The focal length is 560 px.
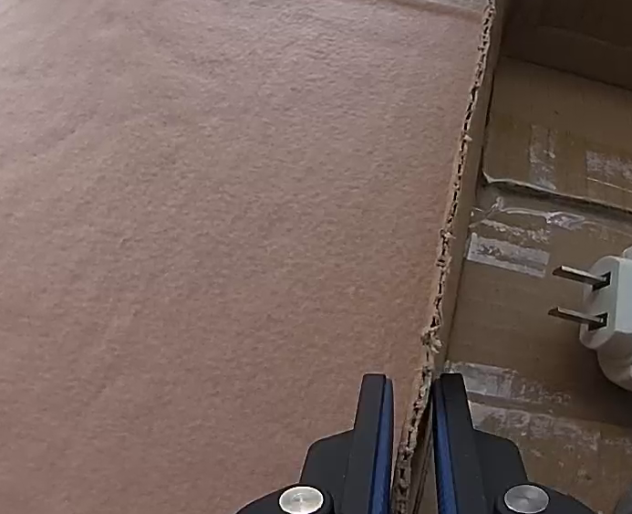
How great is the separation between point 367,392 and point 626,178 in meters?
0.153

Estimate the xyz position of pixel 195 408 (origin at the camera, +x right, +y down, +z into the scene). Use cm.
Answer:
(-3.9, 4.7, 17.0)

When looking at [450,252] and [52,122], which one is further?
[52,122]

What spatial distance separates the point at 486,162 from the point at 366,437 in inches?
5.36

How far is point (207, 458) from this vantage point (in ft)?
0.532

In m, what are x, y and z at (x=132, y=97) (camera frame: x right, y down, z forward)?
(-0.086, -0.071, 0.241)

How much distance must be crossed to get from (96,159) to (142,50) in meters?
0.069

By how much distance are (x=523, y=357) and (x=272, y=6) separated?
210 millimetres

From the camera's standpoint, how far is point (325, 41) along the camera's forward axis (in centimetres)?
25.3

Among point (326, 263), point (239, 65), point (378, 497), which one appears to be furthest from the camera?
point (239, 65)

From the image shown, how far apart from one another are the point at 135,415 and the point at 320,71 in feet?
0.533

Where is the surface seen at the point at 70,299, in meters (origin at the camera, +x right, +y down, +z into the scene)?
(-0.090, 0.016, 0.191)

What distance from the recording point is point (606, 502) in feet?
0.458

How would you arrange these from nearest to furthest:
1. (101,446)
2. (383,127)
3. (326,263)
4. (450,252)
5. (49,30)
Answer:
(450,252) → (101,446) → (326,263) → (383,127) → (49,30)

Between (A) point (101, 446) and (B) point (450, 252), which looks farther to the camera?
(A) point (101, 446)

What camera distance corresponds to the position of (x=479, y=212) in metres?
0.194

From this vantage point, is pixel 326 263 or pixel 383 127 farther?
pixel 383 127

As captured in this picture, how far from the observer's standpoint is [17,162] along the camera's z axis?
226 millimetres

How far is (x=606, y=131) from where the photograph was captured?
0.691ft

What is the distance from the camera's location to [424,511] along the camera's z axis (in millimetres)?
146

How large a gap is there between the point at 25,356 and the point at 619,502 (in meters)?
0.201

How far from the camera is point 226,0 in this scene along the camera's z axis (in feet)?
0.895

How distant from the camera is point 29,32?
276 millimetres
